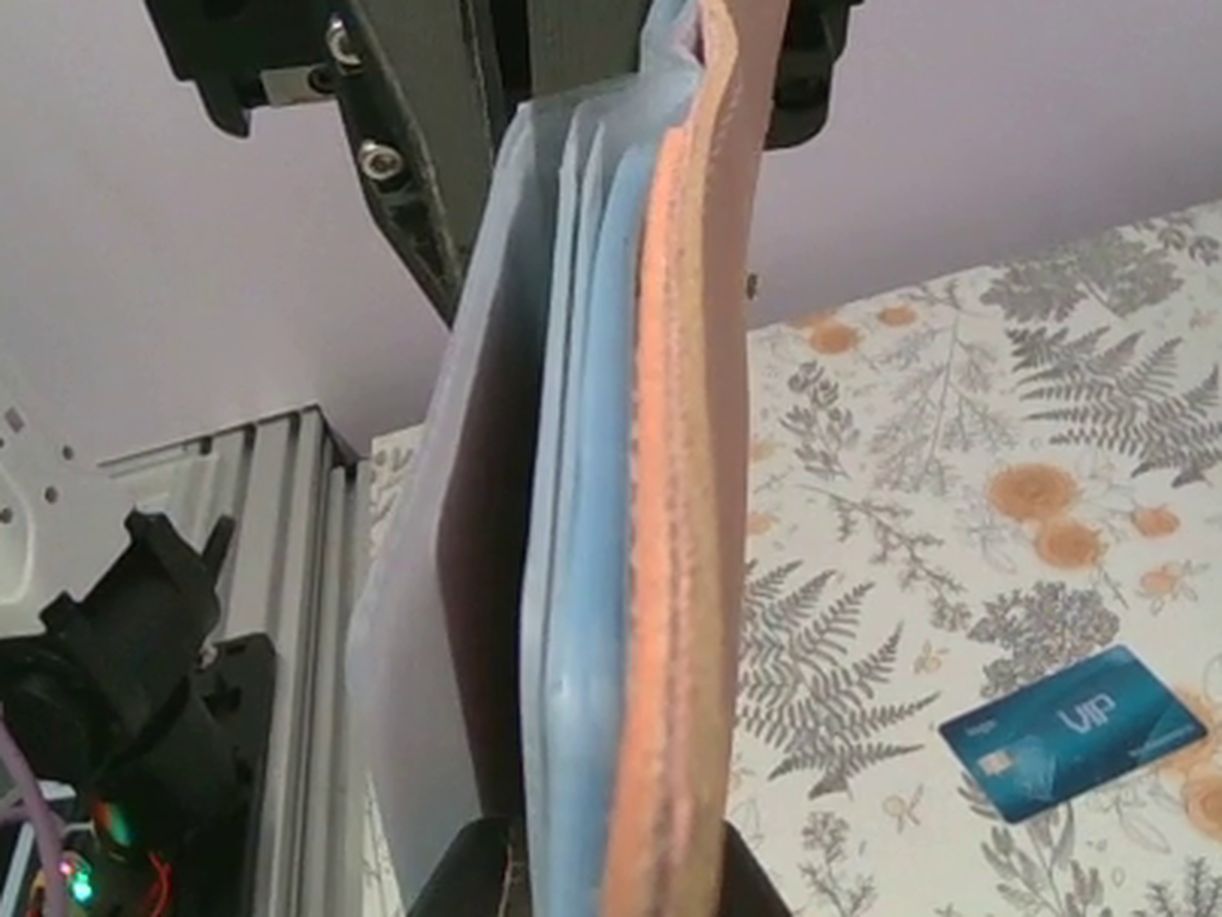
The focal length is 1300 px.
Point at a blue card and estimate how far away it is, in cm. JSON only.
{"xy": [1087, 724], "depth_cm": 49.9}
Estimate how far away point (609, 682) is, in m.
0.071
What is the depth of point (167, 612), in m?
0.498
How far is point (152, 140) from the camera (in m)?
0.721
